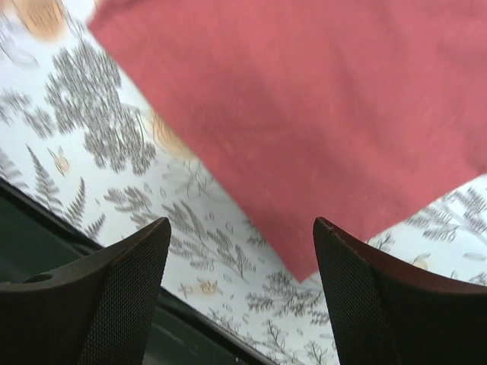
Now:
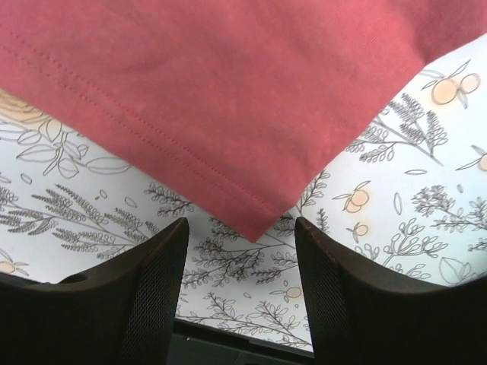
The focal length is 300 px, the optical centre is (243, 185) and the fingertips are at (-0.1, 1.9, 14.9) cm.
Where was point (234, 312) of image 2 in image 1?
[284, 344]
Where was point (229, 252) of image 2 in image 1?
[294, 287]
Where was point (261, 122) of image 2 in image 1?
[332, 189]
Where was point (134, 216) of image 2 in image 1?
[228, 238]
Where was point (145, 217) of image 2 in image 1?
[236, 242]
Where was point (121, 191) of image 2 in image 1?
[225, 216]
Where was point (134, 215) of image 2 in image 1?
[228, 238]
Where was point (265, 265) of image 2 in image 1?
[322, 307]
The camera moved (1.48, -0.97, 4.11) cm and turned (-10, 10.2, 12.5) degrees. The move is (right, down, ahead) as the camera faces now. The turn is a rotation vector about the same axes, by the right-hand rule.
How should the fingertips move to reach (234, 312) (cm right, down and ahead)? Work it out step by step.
In image 1: (284, 344)
Lens distortion: small
Without the rotation = (284, 344) rotated by (10, -10.2, -12.5) degrees = (255, 275)
Shift in y = 275 - 312 = -37 px
Pixels from centre = 275 - 185 = 90 px
Depth = (focal length * move down - pixels from centre * move ahead) / shift = (300 * (-0.97) - 90 * 4.11) / (-37) = (-291 - 369.9) / (-37) = -660.9 / (-37) = 17.9 cm
Right of the camera = (x - centre x) * depth / focal length = (234 - 243) * 17.9 / 300 = -0.5 cm
Down from the camera = (y - centre y) * depth / focal length = (312 - 185) * 17.9 / 300 = 7.6 cm
Offset = (right, down, depth) - fingertips = (-0.5, 7.6, 17.9) - (-0.1, 1.9, 14.9) = (-0.4, 5.7, 3.0) cm
Between the fingers? no
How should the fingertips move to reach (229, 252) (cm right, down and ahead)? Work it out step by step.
In image 1: (294, 287)
Lens distortion: small
Without the rotation = (294, 287) rotated by (10, -10.2, -12.5) degrees = (254, 223)
Shift in y = 223 - 252 = -29 px
Pixels from centre = 223 - 185 = 38 px
Depth = (focal length * move down - pixels from centre * move ahead) / shift = (300 * (-0.97) - 38 * 4.11) / (-29) = (-291 - 156.18) / (-29) = -447.18 / (-29) = 15.4 cm
Right of the camera = (x - centre x) * depth / focal length = (229 - 243) * 15.4 / 300 = -0.7 cm
Down from the camera = (y - centre y) * depth / focal length = (252 - 185) * 15.4 / 300 = 3.4 cm
Offset = (right, down, depth) - fingertips = (-0.7, 3.4, 15.4) - (-0.1, 1.9, 14.9) = (-0.6, 1.5, 0.5) cm
Between the fingers? maybe
